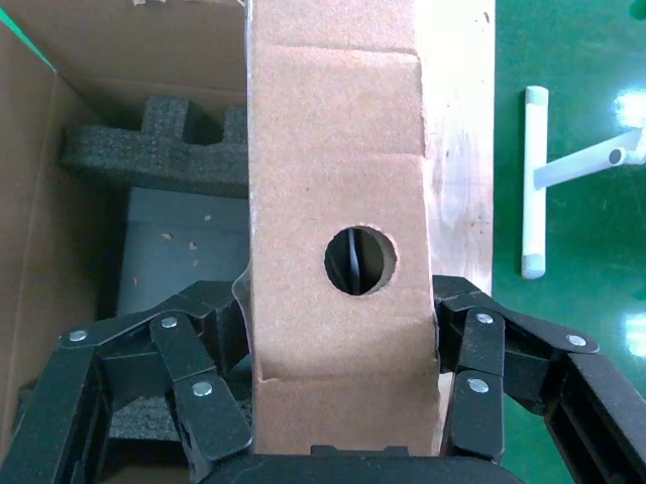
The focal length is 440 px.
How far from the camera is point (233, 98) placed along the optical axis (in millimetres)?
445

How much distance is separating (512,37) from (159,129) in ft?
3.410

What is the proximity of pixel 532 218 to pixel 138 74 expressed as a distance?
40.27 inches

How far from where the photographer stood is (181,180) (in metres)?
0.447

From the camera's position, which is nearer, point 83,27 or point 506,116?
point 83,27

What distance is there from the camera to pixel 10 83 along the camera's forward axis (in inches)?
13.65

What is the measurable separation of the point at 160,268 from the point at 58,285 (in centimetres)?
11.3

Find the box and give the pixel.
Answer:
[336,151]

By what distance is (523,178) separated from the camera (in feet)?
3.793

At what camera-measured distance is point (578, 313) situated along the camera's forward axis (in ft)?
4.007

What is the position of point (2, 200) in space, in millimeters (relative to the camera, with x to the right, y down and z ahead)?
(-263, -34, 352)

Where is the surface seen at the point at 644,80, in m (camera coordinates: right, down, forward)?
(0.854, -0.430, 1.183)

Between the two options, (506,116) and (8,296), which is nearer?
(8,296)

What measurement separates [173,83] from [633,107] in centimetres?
124.4

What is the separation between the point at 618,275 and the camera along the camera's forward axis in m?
1.242

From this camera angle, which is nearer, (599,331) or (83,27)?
(83,27)

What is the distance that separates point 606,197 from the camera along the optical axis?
1236mm

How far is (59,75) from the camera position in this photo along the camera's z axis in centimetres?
40.7
